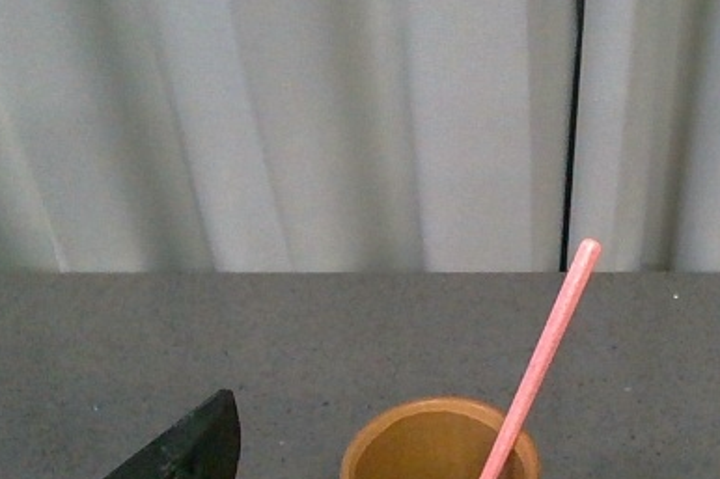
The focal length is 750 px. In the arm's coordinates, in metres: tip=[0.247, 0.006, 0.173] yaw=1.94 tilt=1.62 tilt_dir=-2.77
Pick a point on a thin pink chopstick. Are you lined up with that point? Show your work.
Thin pink chopstick: at (590, 250)
Where the gripper would land if lowered vertically: below the image
Error right in the image ≈ 0.036 m
Error up in the image ≈ 0.177 m
Image right, in the arm's axes = (cos(yaw), sin(yaw)) = (cos(1.94), sin(1.94)) = (-0.361, 0.933)
Image up, in the arm's axes = (-sin(yaw), cos(yaw)) = (-0.933, -0.361)
Move = error right * image right + error up * image up = 0.036 * (-0.361, 0.933) + 0.177 * (-0.933, -0.361) = (-0.178, -0.030) m
Target = tip + move = (0.247, 0.006) + (-0.178, -0.030) = (0.069, -0.024) m
Distance to move = sqrt((-0.178)^2 + (-0.030)^2) = 0.181 m
Lined up (within 0.02 m)? 0.181 >= 0.02, so no
